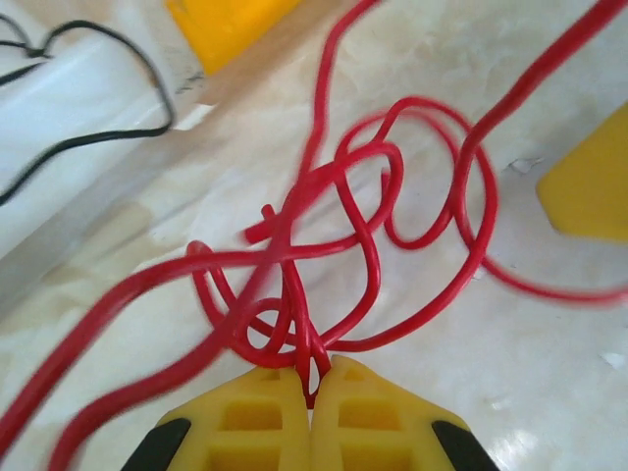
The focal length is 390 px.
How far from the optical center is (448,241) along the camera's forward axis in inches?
5.60

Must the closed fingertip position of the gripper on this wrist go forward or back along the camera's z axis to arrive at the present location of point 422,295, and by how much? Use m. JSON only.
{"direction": "forward", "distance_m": 0.041}

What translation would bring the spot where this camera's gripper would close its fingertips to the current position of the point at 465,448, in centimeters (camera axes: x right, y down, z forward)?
(2.3, -0.3, -3.7)

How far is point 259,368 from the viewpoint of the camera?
85 mm

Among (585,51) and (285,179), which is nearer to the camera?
(285,179)

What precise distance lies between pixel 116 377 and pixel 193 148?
0.270 feet

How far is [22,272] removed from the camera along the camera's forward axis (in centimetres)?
12.4

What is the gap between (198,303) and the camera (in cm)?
12.6

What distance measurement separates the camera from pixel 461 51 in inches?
6.85

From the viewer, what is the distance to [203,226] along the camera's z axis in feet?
0.442

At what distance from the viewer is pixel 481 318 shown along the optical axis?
134 millimetres

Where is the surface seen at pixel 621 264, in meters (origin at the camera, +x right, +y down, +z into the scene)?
(0.120, 0.010, 0.146)

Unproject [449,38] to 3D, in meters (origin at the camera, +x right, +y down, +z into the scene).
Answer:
(0.065, -0.092, 0.176)

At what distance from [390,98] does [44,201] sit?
130 millimetres

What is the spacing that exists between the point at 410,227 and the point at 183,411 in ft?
0.336

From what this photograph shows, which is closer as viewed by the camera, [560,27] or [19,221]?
[19,221]

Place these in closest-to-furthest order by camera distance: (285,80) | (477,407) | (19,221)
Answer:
1. (19,221)
2. (477,407)
3. (285,80)

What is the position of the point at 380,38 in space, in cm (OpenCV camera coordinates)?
(3.3, -8.9, 17.1)

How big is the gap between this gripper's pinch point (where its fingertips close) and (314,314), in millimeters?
36

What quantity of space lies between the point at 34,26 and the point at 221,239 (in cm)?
11.5

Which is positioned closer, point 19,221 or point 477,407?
point 19,221

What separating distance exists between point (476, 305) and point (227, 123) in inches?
4.50

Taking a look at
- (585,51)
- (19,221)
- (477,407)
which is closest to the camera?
(19,221)

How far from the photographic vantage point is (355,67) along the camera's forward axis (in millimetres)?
165

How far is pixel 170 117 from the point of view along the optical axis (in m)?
0.109

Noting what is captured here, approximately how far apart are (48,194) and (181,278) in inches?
1.79

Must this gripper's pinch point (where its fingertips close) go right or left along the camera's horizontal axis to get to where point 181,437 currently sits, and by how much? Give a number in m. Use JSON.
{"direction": "left", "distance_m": 0.020}
